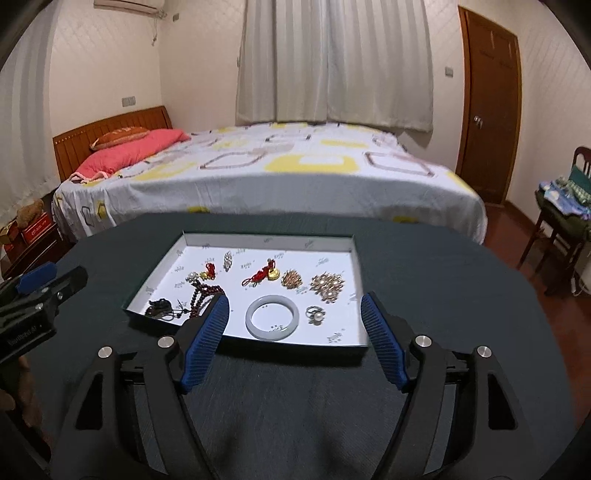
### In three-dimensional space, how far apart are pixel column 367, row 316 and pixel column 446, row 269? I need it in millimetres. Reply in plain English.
About 341 mm, straight-line.

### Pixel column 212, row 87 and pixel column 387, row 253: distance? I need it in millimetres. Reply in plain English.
The distance is about 2121 mm.

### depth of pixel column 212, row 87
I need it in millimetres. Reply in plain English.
Close to 1666 mm.

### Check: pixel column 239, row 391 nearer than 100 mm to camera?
no

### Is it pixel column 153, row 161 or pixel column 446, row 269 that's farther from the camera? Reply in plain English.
I'd go with pixel column 153, row 161.

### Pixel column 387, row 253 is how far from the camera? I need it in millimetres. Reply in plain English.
The depth is 405 mm.

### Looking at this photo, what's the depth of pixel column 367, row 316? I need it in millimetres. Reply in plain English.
It's about 106 mm away.

